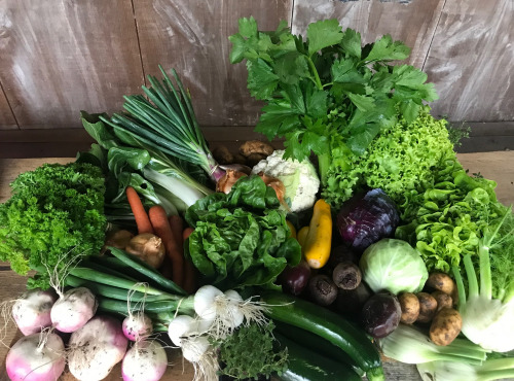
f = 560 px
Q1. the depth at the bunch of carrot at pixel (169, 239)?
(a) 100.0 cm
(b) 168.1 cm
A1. a

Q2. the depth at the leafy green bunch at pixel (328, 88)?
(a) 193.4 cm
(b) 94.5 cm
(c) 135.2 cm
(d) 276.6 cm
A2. b

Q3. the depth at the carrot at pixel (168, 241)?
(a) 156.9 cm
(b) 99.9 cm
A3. b

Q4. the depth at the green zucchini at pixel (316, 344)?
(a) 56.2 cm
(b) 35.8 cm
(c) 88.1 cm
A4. c

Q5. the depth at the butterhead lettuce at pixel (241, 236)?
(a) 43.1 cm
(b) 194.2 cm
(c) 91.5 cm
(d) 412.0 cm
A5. c

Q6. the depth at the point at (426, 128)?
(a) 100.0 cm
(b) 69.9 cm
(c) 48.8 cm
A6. a

